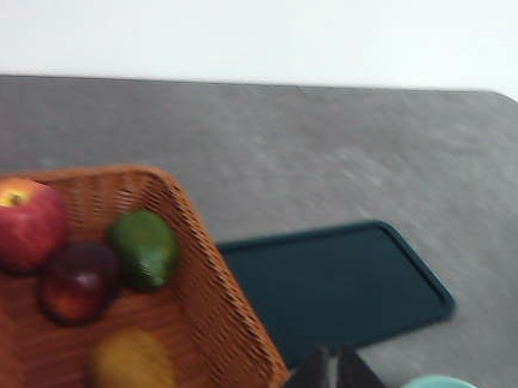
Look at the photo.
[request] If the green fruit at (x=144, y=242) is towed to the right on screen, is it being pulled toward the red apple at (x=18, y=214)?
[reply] no
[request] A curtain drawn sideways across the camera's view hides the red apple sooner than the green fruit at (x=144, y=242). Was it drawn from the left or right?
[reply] left
